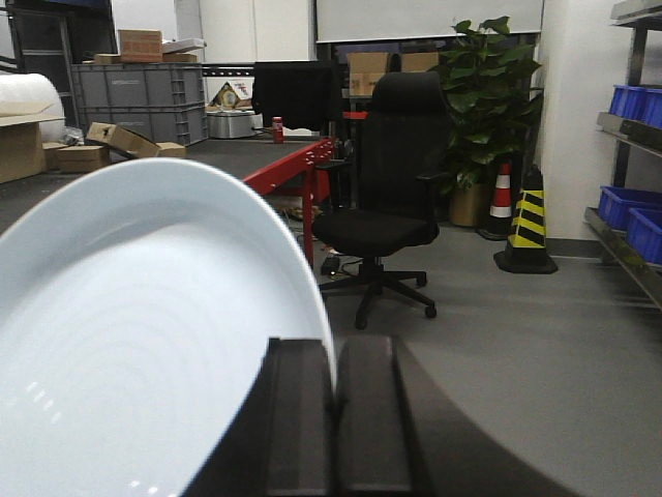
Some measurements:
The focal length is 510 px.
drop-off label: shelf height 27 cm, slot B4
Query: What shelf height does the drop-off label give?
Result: 27 cm
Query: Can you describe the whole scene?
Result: A smooth white dish fills the lower left, next to the dark gripper at the bottom of the view. Behind it are a black office chair on a grey floor and a red-edged workbench with boxes and grey crates nearby. A leafy green plant, two safety cones and shelves with blue bins are on the right.
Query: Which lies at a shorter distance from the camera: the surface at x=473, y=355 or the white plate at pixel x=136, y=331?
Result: white plate at pixel x=136, y=331
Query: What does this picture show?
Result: A dark gripper holds a smooth white dish in a workshop-like room with an office chair, a workbench and storage shelves.
